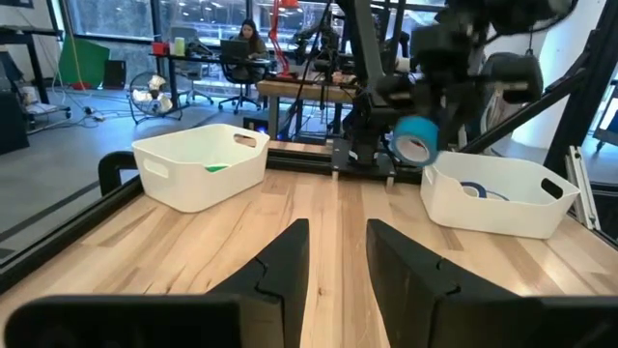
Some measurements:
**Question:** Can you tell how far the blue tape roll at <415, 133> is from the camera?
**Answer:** Approx. 37.2 centimeters.

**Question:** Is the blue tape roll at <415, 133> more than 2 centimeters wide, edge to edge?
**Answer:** Yes.

